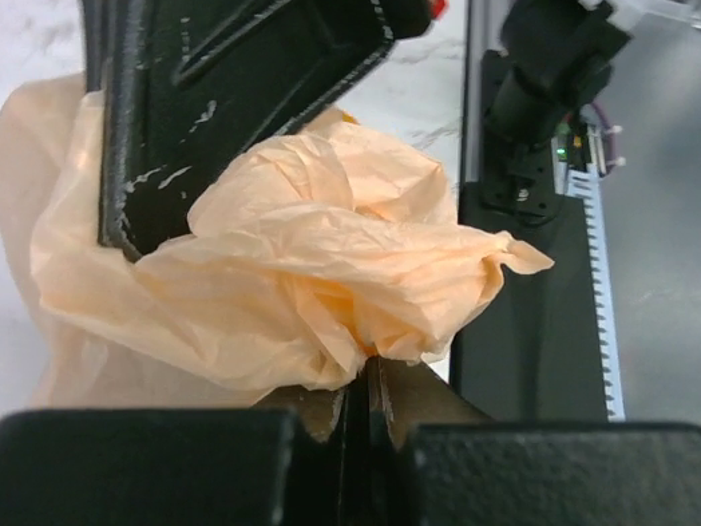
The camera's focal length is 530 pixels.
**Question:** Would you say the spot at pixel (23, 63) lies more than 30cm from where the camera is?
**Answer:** Yes

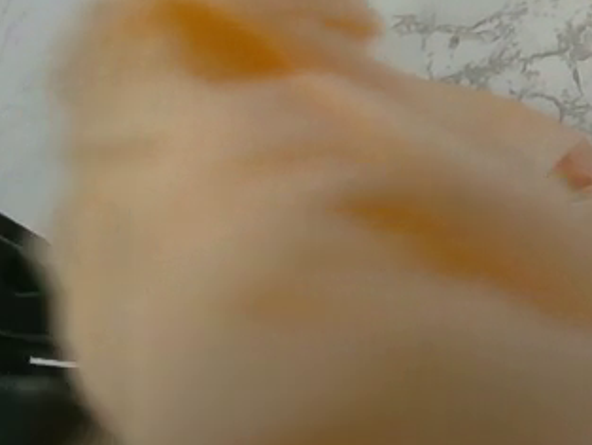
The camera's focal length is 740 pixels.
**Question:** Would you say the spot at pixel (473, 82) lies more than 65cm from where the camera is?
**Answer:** No

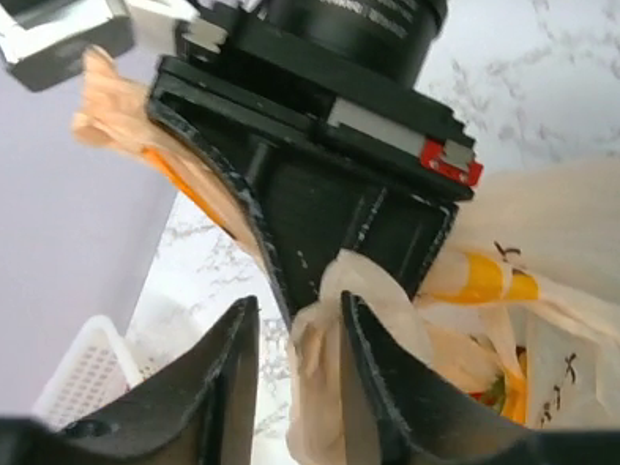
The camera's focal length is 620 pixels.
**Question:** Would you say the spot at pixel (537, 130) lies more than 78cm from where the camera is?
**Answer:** No

